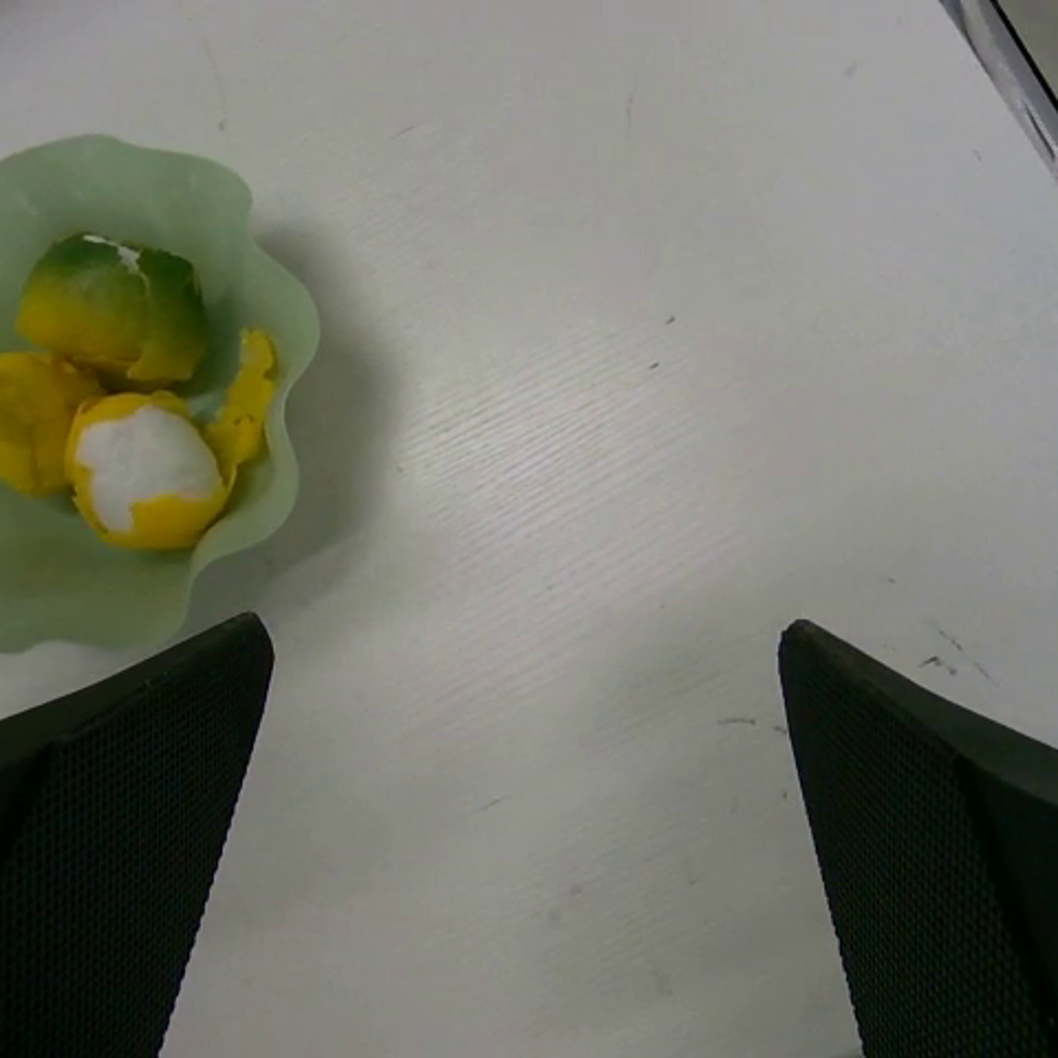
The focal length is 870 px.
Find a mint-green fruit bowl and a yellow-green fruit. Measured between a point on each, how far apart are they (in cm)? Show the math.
Mint-green fruit bowl: at (7, 563), depth ≈ 38.8 cm
Yellow-green fruit: at (109, 303), depth ≈ 36.4 cm
Difference across the image ≈ 12.6 cm
Depth difference = 38.8 − 36.4 = 2.4 cm
Total distance = √(difference across the image² + depth difference²) = √(12.6² + 2.4²) = 12.8 cm
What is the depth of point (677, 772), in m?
0.37
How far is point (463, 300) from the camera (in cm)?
40.4
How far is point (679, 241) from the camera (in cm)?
39.0
